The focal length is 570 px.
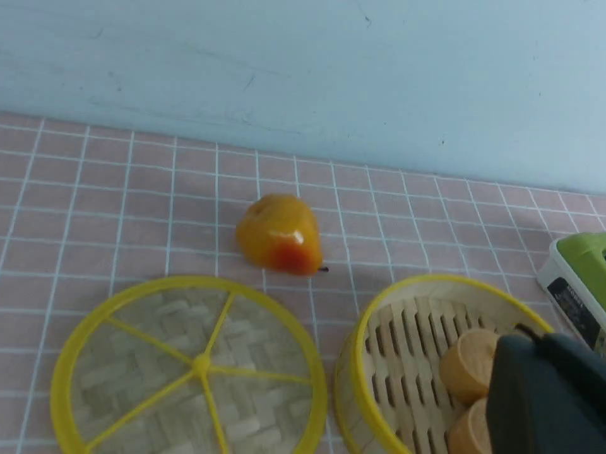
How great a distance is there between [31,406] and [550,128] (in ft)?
2.22

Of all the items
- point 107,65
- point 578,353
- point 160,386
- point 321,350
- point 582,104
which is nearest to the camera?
point 578,353

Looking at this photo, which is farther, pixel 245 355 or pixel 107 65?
pixel 107 65

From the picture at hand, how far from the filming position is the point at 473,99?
710 mm

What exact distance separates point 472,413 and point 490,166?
0.43 m

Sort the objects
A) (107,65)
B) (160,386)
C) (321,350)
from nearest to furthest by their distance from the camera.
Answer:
(160,386) < (321,350) < (107,65)

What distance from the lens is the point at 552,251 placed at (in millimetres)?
649

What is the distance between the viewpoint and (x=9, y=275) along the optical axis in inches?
20.53

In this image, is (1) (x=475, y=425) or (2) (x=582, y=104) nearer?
(1) (x=475, y=425)

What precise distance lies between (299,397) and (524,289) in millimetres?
329

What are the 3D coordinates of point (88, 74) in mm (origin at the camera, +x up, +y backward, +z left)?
(171, -647, 241)

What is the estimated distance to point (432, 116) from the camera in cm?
72.3

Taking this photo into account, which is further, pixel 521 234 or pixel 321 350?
pixel 521 234

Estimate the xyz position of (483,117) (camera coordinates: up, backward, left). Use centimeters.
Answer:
(14.0, -73.1, -23.1)

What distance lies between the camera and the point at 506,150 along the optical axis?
2.552ft

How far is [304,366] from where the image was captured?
1.668 ft

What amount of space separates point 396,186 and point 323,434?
13.94 inches

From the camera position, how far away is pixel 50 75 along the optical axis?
64.4cm

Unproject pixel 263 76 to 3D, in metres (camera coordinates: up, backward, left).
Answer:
(0.174, -0.663, 0.046)

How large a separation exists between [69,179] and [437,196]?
0.45m

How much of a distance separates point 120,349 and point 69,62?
343mm

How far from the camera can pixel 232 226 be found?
625mm

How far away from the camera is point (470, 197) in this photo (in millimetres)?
762
